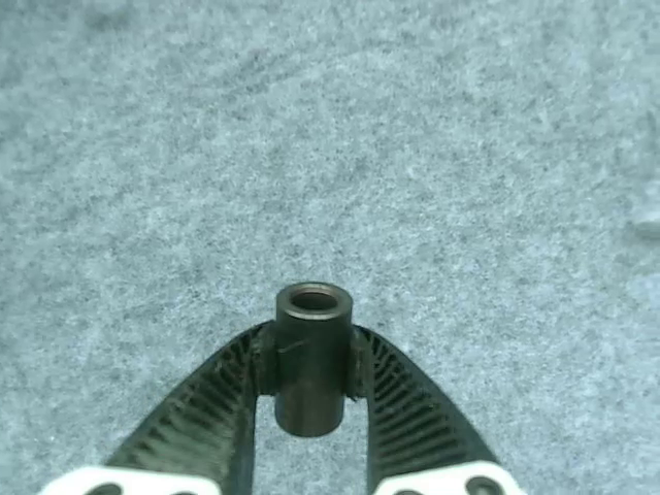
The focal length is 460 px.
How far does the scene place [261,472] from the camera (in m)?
0.165

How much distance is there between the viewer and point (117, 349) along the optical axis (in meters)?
0.163

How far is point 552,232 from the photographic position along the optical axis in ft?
0.544

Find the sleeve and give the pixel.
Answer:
(312, 310)

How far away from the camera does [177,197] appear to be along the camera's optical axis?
0.163m

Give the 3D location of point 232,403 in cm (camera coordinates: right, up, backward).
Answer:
(-2.2, -3.1, -9.3)

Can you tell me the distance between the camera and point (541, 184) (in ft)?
0.543

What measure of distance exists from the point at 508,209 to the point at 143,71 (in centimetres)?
13.7

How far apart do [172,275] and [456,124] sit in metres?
0.113

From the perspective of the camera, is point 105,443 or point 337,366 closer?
point 337,366

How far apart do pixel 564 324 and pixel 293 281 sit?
9.8cm

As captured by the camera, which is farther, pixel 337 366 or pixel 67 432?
pixel 67 432

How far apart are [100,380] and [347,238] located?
99 millimetres

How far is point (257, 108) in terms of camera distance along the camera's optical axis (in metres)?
0.164

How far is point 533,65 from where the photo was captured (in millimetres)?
165

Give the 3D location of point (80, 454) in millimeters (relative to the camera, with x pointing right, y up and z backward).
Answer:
(-92, -72, -163)

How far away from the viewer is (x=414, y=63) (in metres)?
0.164
